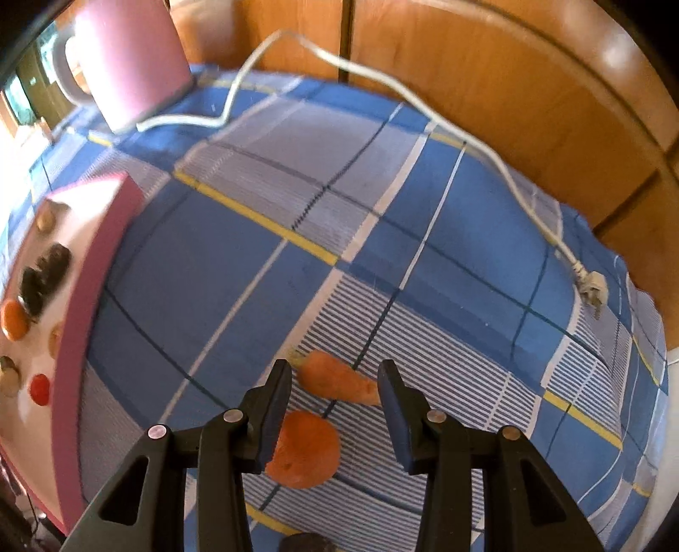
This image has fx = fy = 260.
i need the depth for the blue checked cloth near (238, 271) -> 15.5cm
Verify: pixel (282, 119) has smaller depth from the camera than the carrot near (340, 379). Write 1 for yes and 0 for no. -> 0
What's the z-distance of pixel (537, 429) from the camera? -> 12.6cm
Which is more close to camera, pixel (279, 223) or the loose orange near (304, 450)? -> the loose orange near (304, 450)
